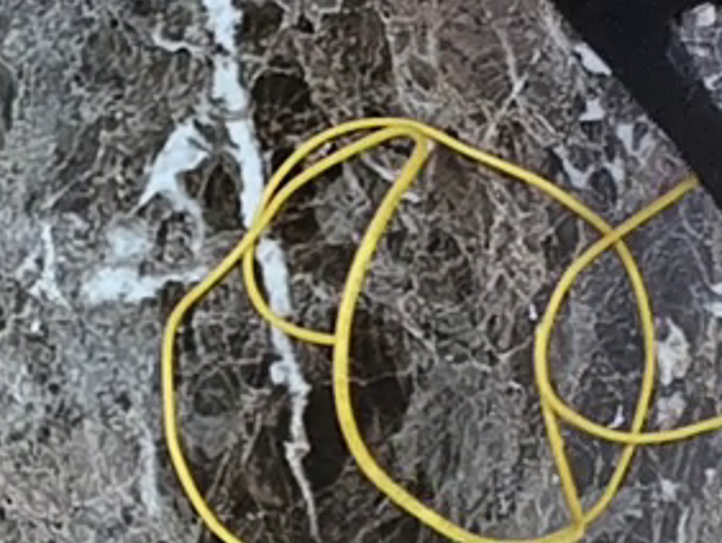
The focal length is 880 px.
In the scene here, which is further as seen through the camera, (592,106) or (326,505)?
(592,106)

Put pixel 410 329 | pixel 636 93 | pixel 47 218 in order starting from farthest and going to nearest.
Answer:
pixel 410 329 > pixel 47 218 > pixel 636 93

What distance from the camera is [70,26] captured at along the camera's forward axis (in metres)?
0.18

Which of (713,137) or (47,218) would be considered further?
(47,218)

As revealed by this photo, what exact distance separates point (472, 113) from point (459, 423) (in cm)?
7.2

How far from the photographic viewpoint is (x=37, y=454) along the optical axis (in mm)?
173

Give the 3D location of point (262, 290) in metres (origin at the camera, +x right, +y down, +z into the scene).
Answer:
(-0.021, 0.004, 0.188)

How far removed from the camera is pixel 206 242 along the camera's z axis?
185 millimetres

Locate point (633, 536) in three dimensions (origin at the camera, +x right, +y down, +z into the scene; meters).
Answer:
(0.070, 0.067, 0.209)

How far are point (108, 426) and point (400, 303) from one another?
0.226 feet

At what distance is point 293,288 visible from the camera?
0.19m

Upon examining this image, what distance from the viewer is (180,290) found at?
0.18 meters

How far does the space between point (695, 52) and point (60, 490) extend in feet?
0.63

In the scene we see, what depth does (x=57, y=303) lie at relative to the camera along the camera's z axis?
0.18 m

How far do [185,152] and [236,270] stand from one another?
0.091ft

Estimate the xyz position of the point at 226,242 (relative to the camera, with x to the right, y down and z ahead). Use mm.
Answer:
(-29, -6, 186)

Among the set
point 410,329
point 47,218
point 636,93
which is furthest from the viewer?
point 410,329

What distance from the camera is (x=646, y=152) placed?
0.22 m

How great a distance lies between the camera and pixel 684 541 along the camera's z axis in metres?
0.21

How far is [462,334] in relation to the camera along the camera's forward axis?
20.0 centimetres

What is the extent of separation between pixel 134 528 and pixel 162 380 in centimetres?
3.3

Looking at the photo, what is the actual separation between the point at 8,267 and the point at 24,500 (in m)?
0.05

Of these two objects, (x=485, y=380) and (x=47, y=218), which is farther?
(x=485, y=380)
